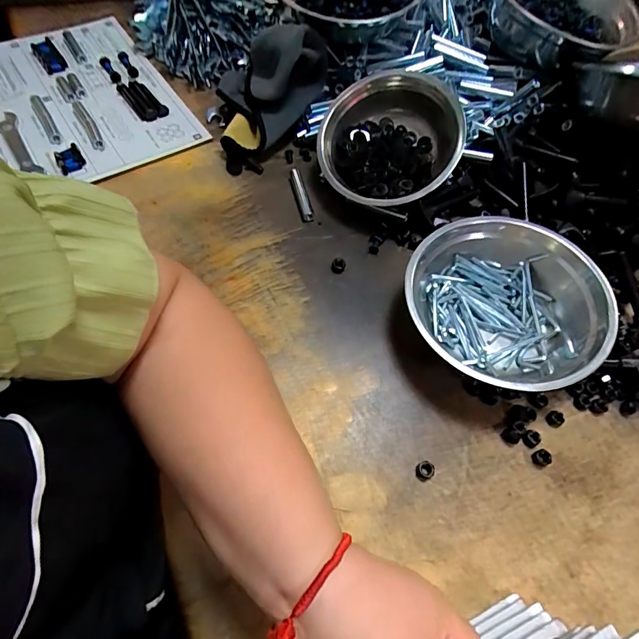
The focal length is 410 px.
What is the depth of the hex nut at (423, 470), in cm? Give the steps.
Opposite edges: (424, 460), (424, 482)
Actual size ≈ 2.2 cm
Size in pixels = 482 - 460 = 22 px
Distance from the camera = focal length · actual size / size in pixels = 410 · 2.2 / 22 = 41.0 cm
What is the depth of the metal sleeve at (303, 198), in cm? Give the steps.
Opposite edges: (292, 167), (310, 222)
Actual size ≈ 8.1 cm
Size in pixels = √((310 - 292)² + (222 - 167)²) = 58 px
Distance from the camera = focal length · actual size / size in pixels = 410 · 8.1 / 58 = 57.3 cm
